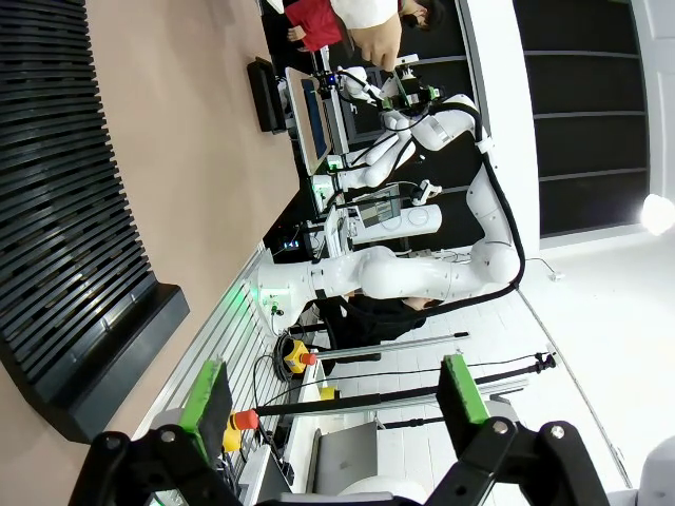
Quick one: the yellow housing at pixel 302,356 or the point at 535,305, which is farther out from the camera?
point at 535,305

Which is closer: the point at 480,342, the point at 316,483?
point at 316,483

How far into the scene is the point at 540,388, counting from the camera? In m, please. Digits only.
2.83

What distance separates the point at 667,292 from the camera? In m, please. Digits only.
3.31

What is the depth value of the point at 30,306? In m, please. Digits only.
0.19

